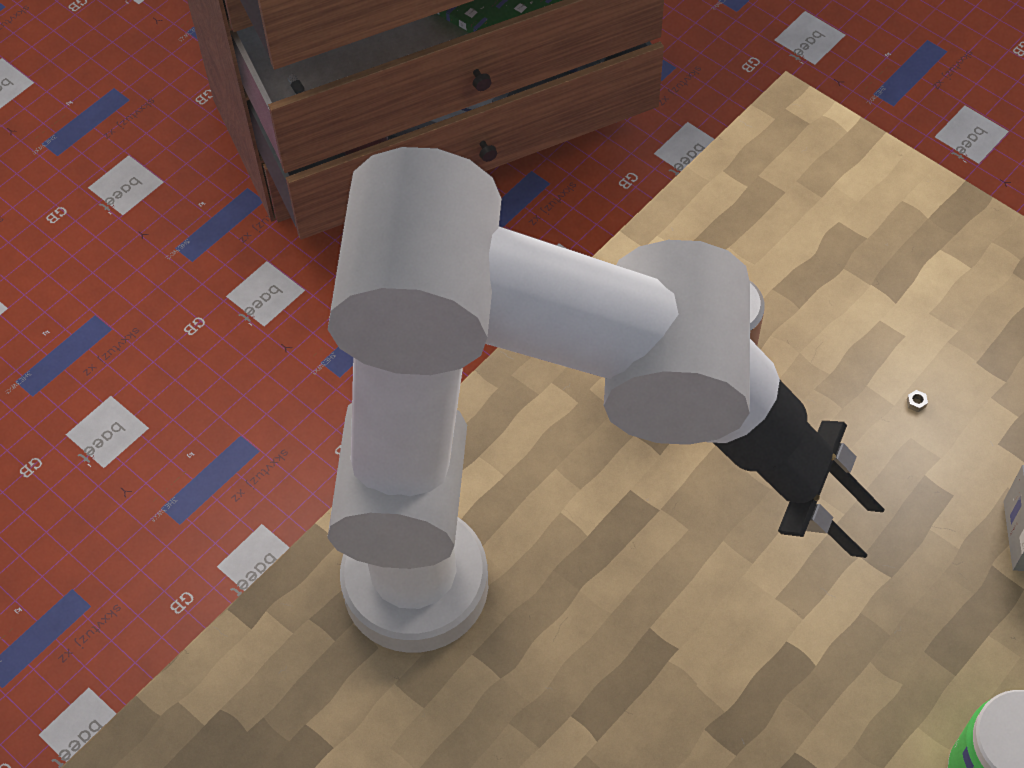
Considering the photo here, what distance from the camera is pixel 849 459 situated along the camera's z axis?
3.995ft

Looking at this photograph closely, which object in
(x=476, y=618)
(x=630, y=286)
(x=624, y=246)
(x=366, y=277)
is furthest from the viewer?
(x=624, y=246)

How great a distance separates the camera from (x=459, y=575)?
1.38 metres

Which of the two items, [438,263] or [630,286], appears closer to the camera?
[438,263]

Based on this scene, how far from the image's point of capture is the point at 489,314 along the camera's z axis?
0.98 metres

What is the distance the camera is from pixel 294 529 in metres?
2.41

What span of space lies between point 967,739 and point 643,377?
43.4 cm

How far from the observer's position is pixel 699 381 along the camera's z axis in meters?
1.04

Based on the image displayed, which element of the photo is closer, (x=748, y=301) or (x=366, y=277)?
(x=366, y=277)

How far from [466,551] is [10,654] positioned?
3.840 ft

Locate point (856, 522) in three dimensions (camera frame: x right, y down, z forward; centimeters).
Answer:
(29.9, 12.0, 143.3)

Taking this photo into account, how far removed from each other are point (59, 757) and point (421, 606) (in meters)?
1.08

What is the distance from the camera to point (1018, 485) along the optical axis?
139.3cm

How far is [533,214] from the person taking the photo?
2.70m

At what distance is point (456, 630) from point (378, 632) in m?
0.06

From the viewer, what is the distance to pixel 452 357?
990 millimetres

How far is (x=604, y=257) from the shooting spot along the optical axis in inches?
62.34

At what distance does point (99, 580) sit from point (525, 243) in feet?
5.05

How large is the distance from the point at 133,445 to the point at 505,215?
70.2cm

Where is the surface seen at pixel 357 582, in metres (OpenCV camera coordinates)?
(-0.129, 0.165, 1.374)

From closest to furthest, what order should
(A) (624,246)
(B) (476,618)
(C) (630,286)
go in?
(C) (630,286)
(B) (476,618)
(A) (624,246)

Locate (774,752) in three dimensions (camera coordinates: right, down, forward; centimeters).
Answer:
(21.1, 29.6, 132.9)

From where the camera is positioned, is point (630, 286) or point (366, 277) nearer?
point (366, 277)
